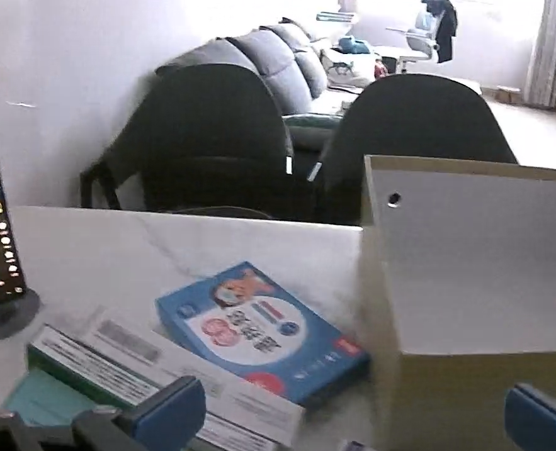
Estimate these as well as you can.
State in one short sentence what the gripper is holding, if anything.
The gripper isn't holding anything.

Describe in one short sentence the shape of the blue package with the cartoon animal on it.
It is a flat rectangular box.

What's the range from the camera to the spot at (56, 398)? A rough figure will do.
8 inches

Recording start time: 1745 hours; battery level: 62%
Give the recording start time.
1745 hours

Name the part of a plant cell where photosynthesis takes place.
The chloroplast

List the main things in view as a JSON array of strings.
["blue box with a cartoon animal", "white and green boxes", "cardboard box", "white table", "two dark chairs", "grey sofa", "dark device on a round base", "desk chair", "curtain", "gripper fingers"]

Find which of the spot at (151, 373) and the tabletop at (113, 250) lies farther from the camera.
the tabletop

